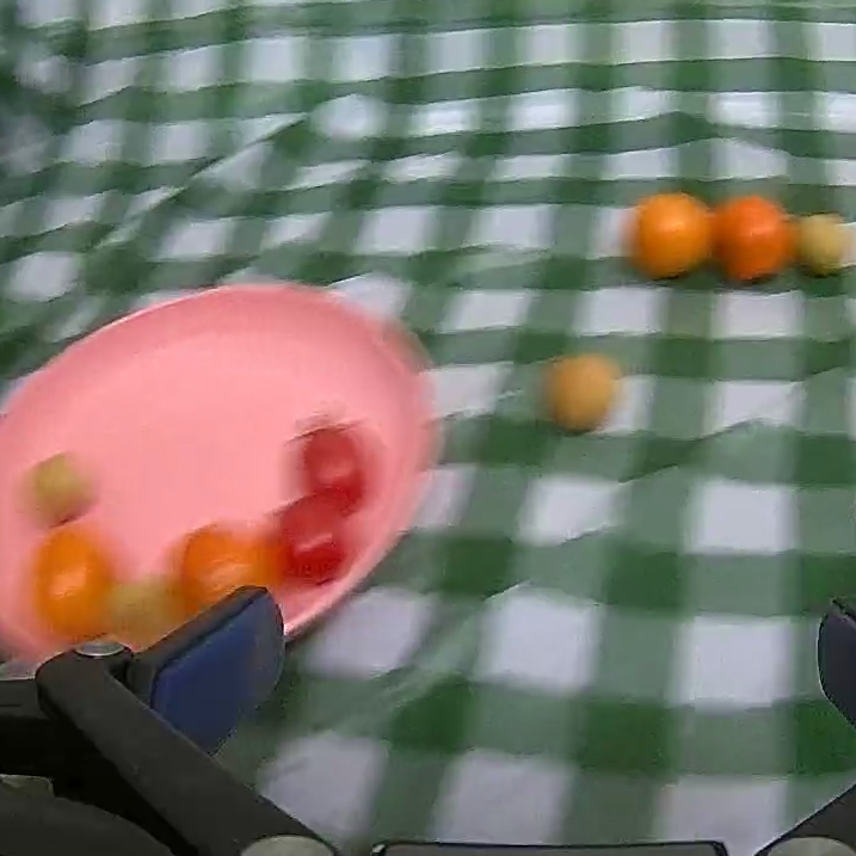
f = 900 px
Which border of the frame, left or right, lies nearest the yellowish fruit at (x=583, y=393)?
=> right
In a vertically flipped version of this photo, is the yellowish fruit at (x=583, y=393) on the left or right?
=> right
